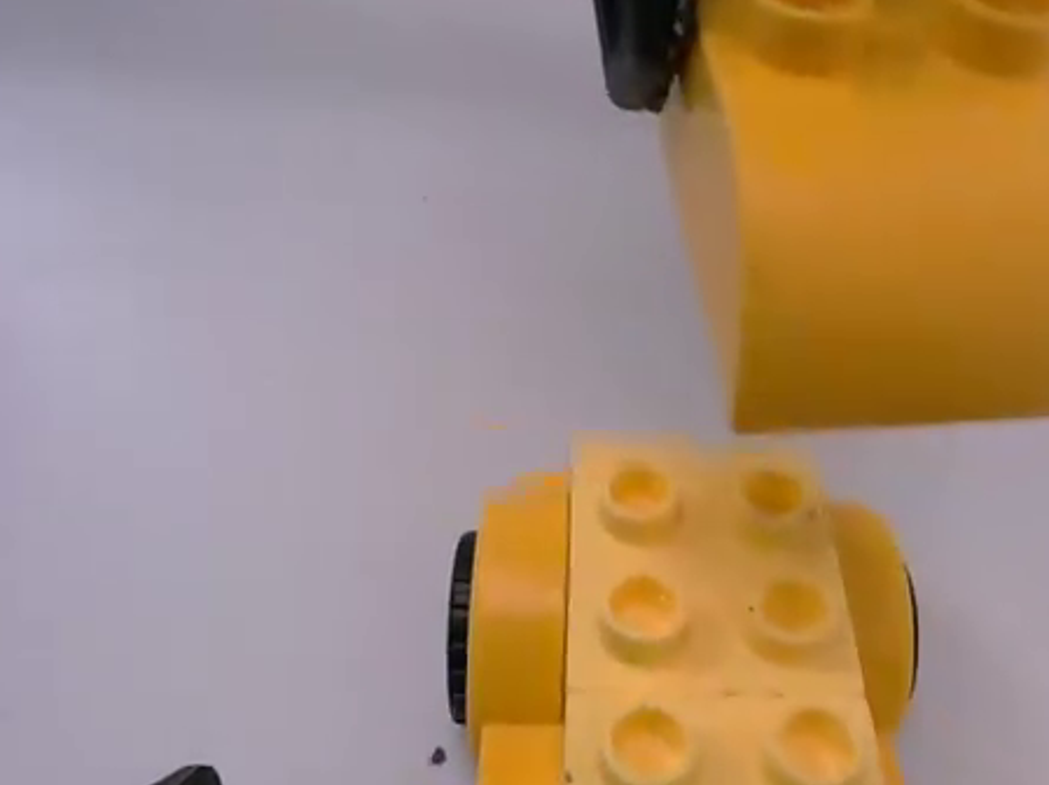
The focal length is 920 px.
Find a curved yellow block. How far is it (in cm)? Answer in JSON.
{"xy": [519, 606], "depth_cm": 10.6}
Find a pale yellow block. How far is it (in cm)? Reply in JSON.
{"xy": [706, 585], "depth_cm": 10.5}
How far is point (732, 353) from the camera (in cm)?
7.4
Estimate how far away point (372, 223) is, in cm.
22.0
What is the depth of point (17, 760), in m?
0.124
